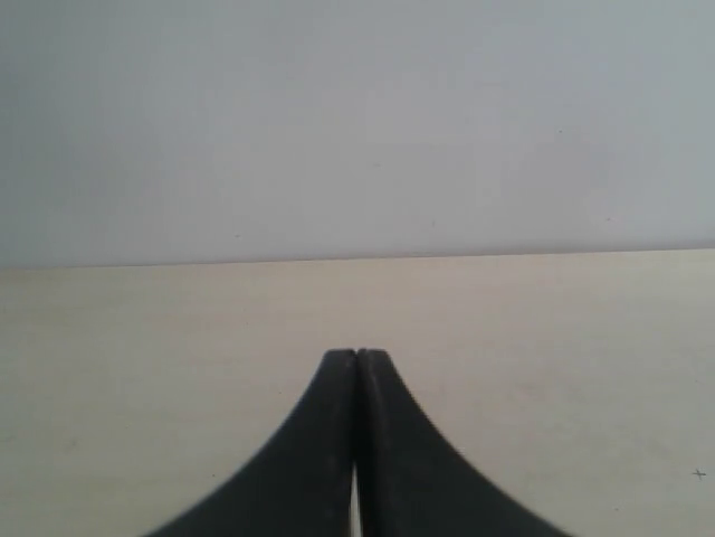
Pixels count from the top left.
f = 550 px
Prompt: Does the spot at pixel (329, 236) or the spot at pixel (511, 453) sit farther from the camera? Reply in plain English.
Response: Of the spot at pixel (329, 236) and the spot at pixel (511, 453), the more distant from the viewpoint is the spot at pixel (329, 236).

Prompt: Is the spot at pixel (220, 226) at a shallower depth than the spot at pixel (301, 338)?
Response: no

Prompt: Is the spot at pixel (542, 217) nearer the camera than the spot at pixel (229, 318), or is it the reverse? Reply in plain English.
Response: The nearer to the camera, of the spot at pixel (542, 217) and the spot at pixel (229, 318), is the spot at pixel (229, 318).

